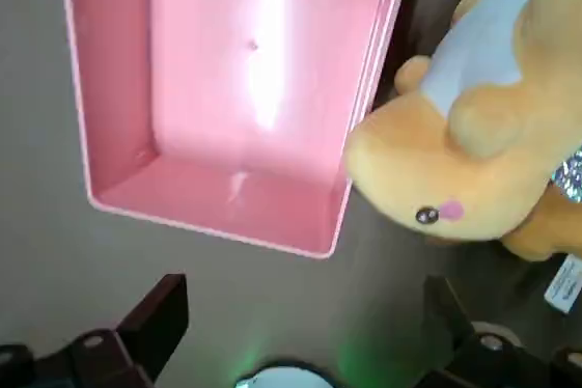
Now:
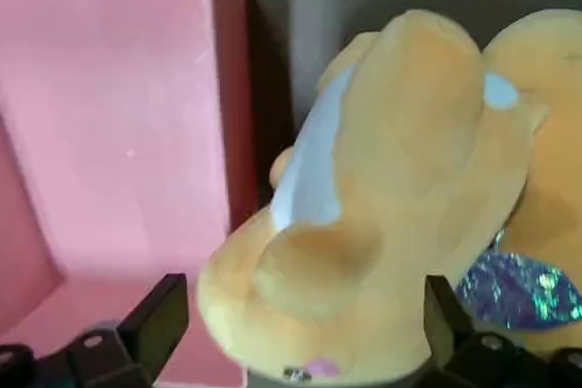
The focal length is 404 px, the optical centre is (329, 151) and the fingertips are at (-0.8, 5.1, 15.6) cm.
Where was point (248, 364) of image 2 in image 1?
[382, 205]
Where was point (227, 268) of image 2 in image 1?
[384, 127]
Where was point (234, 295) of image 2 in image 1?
[391, 145]
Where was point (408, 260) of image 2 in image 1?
[548, 130]
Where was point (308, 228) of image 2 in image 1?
[494, 86]
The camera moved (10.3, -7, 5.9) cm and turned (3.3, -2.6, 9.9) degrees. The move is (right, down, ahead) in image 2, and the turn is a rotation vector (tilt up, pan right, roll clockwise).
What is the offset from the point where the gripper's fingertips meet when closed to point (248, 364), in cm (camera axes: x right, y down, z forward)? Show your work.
Match in image 1: (382, 205)
Lens distortion: small
With the camera's turn undone = (382, 205) rotated by (-3.3, 2.6, -9.9) degrees = (412, 218)
Disparity in x = 412 - 248 = 164 px
Pixels from centre = 412 - 329 = 83 px
Depth = (focal length * move right - pixels from centre * move ahead) / disparity = (404 * 10.3 - 83 * 5.9) / 164 = (4161.2 - 489.7) / 164 = 3671.5 / 164 = 22.4 cm
Right of the camera: about -4.5 cm
Down from the camera: about 12.0 cm
From the fingertips = (right, down, depth) - fingertips = (-4.5, 12.0, 22.4) - (-0.8, 5.1, 15.6) = (-3.7, 6.9, 6.8) cm
Between the fingers? no
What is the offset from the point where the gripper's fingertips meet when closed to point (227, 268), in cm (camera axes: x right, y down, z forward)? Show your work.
Match in image 1: (384, 127)
Lens distortion: small
With the camera's turn undone = (384, 127) rotated by (-3.3, 2.6, -9.9) degrees = (400, 139)
Disparity in x = 400 - 227 = 173 px
Pixels from centre = 400 - 329 = 71 px
Depth = (focal length * move right - pixels from centre * move ahead) / disparity = (404 * 10.3 - 71 * 5.9) / 173 = (4161.2 - 418.9) / 173 = 3742.3 / 173 = 21.6 cm
Right of the camera = (x - centre x) * depth / focal length = (227 - 329) * 21.6 / 404 = -5.5 cm
Down from the camera = (y - centre y) * depth / focal length = (268 - 151) * 21.6 / 404 = 6.3 cm
From the fingertips = (right, down, depth) - fingertips = (-5.5, 6.3, 21.6) - (-0.8, 5.1, 15.6) = (-4.7, 1.2, 6.0) cm
Between the fingers? no
